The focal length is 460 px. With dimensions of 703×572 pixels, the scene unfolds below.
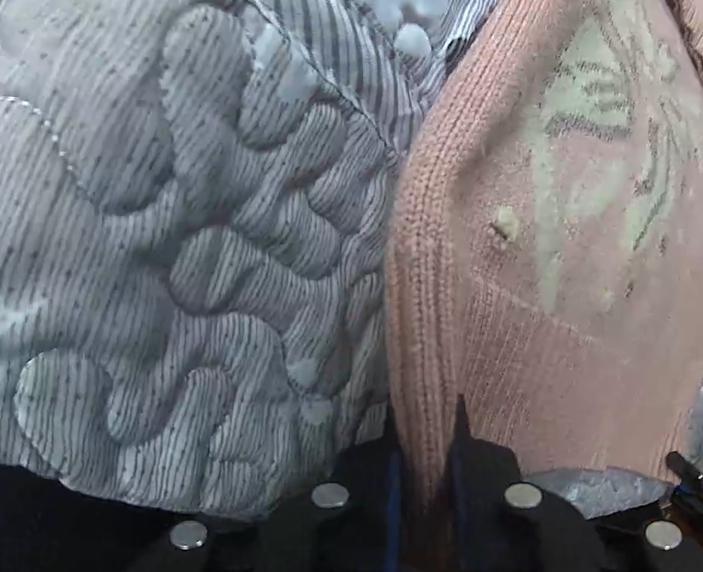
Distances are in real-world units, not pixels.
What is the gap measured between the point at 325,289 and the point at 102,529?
75 millimetres

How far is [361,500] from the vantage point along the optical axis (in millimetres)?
81

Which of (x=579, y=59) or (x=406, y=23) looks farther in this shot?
(x=579, y=59)

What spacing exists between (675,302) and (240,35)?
12.93 inches

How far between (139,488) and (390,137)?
93 mm

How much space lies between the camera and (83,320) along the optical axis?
0.210ft

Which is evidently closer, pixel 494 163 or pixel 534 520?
pixel 534 520

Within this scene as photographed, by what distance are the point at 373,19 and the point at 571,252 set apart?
123 mm

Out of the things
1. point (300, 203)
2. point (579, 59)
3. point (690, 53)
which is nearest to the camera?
point (300, 203)

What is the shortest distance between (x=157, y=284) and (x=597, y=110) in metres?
0.179

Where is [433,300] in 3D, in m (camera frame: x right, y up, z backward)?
(0.018, -0.003, -0.102)

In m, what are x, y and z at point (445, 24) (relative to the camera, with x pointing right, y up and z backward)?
(0.021, 0.066, -0.100)

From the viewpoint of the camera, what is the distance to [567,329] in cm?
17.6

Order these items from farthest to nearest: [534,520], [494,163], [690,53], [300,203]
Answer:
1. [690,53]
2. [494,163]
3. [300,203]
4. [534,520]

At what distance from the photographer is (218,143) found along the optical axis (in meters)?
0.074

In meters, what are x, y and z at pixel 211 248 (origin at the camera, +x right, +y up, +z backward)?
(-0.025, 0.007, -0.079)

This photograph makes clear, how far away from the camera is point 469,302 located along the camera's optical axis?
0.436 feet

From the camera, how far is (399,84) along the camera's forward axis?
9.7cm

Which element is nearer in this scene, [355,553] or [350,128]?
[355,553]

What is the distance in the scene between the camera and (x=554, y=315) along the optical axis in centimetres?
16.7

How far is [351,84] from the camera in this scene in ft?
0.291

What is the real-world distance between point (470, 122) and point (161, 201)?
0.076 metres

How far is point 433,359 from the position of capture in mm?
102
